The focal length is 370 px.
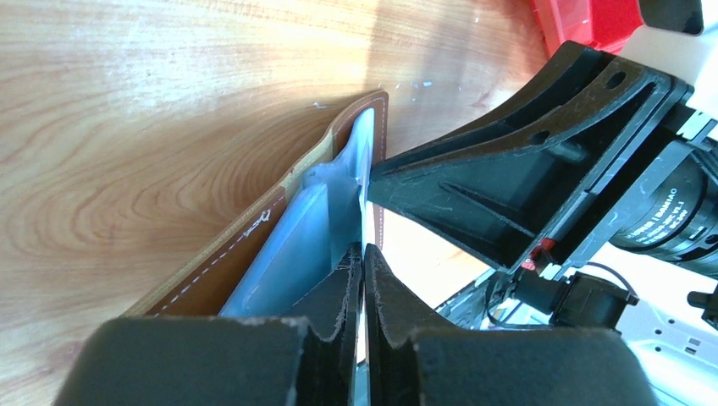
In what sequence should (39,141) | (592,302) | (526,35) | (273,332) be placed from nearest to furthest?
(273,332), (39,141), (526,35), (592,302)

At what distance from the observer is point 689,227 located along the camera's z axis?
0.16 m

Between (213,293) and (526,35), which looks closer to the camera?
(213,293)

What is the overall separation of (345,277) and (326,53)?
94mm

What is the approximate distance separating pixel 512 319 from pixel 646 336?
170 millimetres

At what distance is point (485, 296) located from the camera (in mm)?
470

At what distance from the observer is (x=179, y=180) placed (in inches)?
4.91

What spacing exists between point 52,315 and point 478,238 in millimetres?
168

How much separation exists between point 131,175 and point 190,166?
0.02 m

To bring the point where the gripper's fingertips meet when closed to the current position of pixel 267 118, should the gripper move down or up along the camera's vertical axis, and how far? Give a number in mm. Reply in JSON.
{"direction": "up", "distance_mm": 51}

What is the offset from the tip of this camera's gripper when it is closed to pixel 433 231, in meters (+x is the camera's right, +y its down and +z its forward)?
(0.034, -0.005, 0.028)

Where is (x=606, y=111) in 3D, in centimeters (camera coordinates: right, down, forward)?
(8.8, -3.5, 13.2)

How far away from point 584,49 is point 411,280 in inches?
7.70

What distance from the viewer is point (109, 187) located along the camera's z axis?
0.11 m

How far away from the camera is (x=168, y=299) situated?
113 millimetres

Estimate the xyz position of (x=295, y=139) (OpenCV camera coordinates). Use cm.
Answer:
(-3.0, -2.8, 15.4)

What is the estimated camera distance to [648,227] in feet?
0.54

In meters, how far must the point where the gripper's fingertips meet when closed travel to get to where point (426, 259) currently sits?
0.16

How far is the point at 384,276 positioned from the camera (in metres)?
0.10

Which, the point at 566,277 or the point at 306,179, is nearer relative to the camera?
the point at 306,179

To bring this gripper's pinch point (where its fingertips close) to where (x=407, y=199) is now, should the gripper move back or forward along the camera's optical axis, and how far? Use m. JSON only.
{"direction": "forward", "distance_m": 0.025}

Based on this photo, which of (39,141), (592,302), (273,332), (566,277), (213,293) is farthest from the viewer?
(566,277)

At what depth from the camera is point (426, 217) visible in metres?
0.18

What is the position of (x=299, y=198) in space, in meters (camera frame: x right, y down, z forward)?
(-0.023, -0.003, 0.128)

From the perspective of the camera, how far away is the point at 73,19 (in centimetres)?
8.9

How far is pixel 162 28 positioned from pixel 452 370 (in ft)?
0.39
